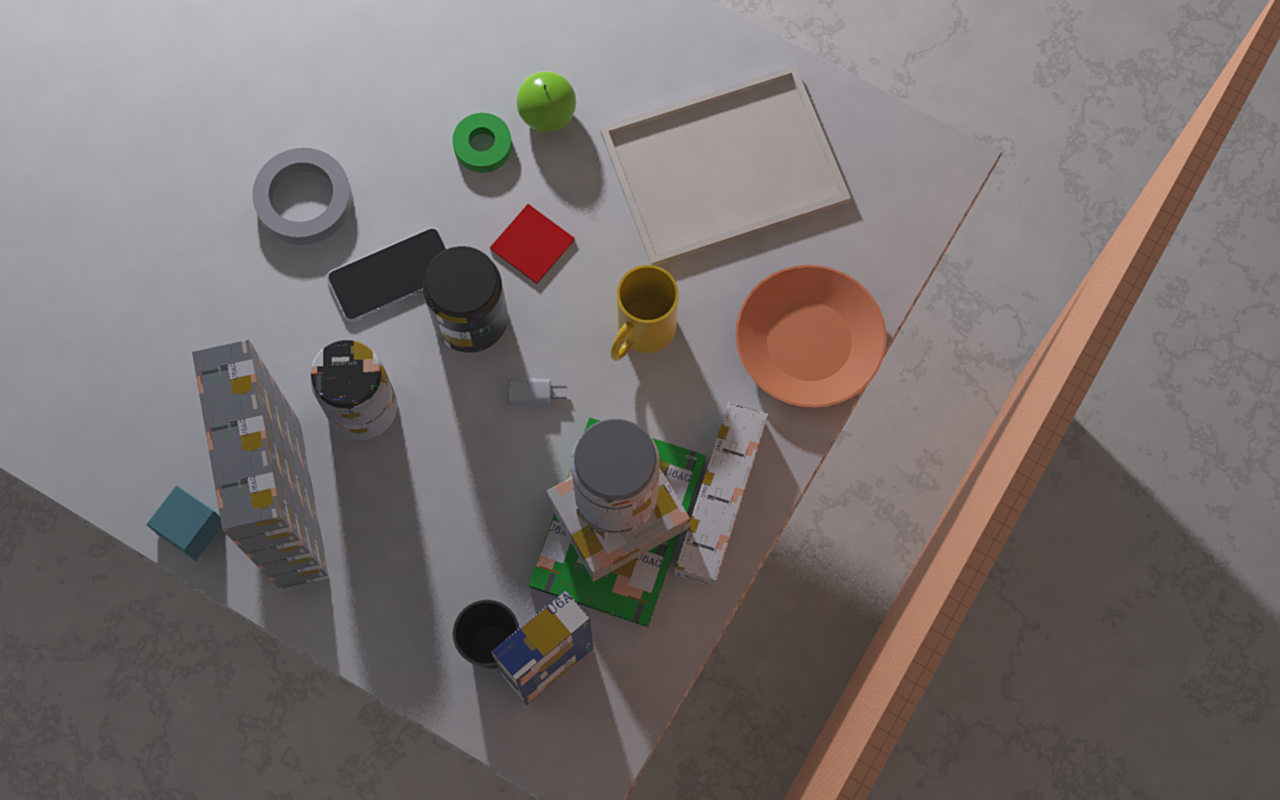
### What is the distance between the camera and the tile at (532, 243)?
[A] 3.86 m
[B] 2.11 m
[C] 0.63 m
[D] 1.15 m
B

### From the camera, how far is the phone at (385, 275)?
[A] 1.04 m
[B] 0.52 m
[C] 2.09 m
C

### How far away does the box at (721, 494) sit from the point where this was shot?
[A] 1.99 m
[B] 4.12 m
A

